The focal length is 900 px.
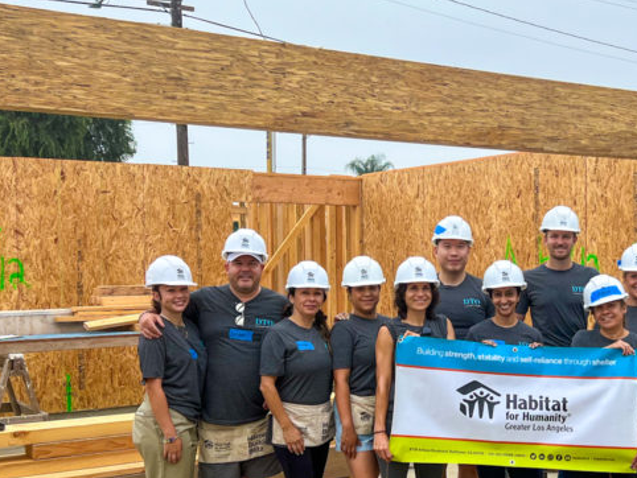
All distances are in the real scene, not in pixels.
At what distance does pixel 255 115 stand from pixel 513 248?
631 cm

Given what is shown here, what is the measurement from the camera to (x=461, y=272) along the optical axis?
17.3 feet

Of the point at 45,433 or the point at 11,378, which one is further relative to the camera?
the point at 11,378

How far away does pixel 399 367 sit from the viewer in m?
4.69

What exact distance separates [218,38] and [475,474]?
9.93ft

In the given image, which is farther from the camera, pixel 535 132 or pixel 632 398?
pixel 535 132

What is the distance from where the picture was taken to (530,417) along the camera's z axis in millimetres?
4674

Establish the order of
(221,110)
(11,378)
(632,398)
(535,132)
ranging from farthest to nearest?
1. (11,378)
2. (535,132)
3. (221,110)
4. (632,398)

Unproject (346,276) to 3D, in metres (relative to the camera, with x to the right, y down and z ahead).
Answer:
(0.16, 0.20, 4.83)

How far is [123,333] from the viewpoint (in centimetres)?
860

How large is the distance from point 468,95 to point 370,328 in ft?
6.88

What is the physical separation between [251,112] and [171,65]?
0.52 meters

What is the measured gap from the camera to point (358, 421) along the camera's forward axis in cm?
478

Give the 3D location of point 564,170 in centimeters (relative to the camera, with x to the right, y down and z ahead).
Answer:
(293, -82, 1045)

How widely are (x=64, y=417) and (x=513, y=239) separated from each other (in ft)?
19.0

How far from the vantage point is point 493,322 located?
15.8 ft

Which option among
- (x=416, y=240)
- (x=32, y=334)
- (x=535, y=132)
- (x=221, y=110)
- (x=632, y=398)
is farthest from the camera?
(x=416, y=240)

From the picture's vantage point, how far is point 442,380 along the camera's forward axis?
4.71 meters

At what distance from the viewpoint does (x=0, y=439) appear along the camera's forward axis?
6.92 m

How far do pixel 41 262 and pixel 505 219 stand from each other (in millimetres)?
5662

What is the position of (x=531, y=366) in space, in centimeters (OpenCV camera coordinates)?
(115, 69, 470)

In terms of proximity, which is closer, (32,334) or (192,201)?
(32,334)

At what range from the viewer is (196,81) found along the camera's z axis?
17.4 feet
